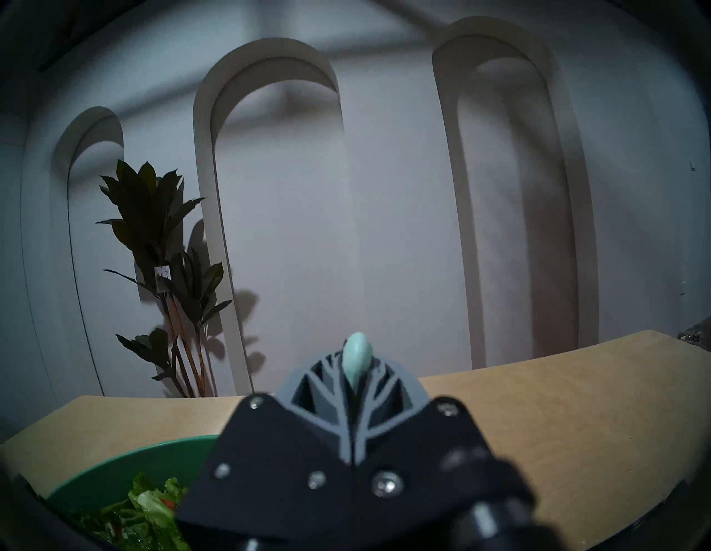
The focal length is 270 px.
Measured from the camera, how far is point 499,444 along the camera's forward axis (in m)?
0.255

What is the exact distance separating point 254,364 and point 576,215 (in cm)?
213.7

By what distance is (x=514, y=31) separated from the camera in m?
1.253

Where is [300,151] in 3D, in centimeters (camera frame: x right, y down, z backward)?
(-29.3, -71.0, -149.9)

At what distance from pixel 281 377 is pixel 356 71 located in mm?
1769

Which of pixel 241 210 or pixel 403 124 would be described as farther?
pixel 241 210

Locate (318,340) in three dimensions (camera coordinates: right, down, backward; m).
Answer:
(-0.198, 0.381, -1.596)

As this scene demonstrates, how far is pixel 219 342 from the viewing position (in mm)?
1420

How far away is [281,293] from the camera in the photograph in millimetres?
1581

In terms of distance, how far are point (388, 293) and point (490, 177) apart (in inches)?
35.29

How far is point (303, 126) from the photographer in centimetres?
148.5

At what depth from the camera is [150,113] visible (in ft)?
4.312

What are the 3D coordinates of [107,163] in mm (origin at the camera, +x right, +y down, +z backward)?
(-1670, -768, -1535)

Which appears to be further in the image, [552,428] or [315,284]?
[315,284]

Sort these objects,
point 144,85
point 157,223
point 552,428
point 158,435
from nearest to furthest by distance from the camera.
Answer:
point 552,428, point 158,435, point 157,223, point 144,85

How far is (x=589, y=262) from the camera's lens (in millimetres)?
1353

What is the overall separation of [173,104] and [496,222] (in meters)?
1.947

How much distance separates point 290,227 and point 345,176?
0.424 metres

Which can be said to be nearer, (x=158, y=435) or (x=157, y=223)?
(x=158, y=435)

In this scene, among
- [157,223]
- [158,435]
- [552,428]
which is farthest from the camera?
[157,223]

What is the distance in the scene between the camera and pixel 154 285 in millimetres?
1206

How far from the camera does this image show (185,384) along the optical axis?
4.496 ft

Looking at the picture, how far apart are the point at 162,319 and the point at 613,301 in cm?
255.8
